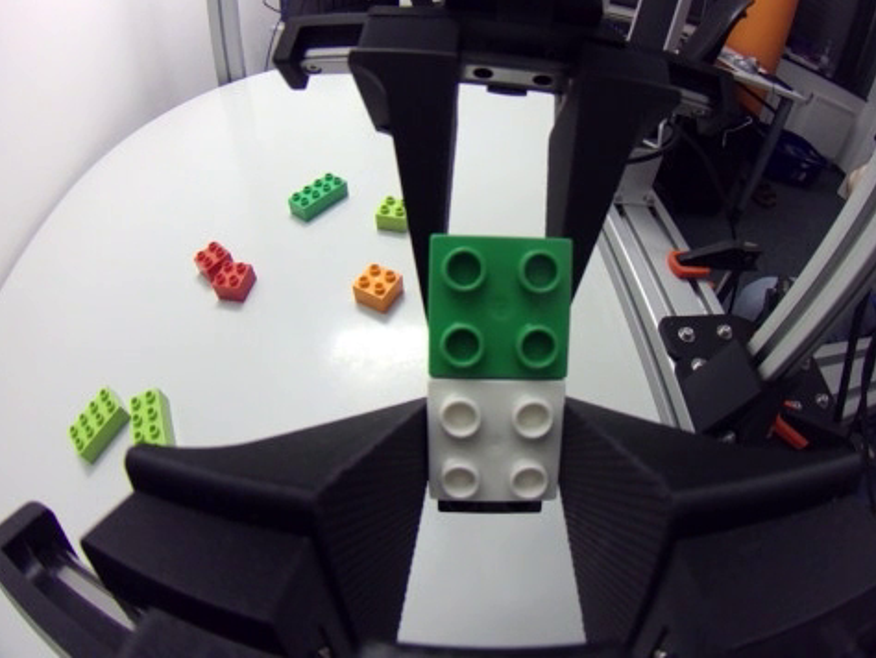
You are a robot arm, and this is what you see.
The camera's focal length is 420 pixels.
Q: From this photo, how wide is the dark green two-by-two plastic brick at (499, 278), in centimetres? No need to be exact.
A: 3 cm.
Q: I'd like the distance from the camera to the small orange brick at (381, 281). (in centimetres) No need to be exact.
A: 34 cm.
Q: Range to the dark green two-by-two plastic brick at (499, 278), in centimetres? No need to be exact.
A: 9 cm.
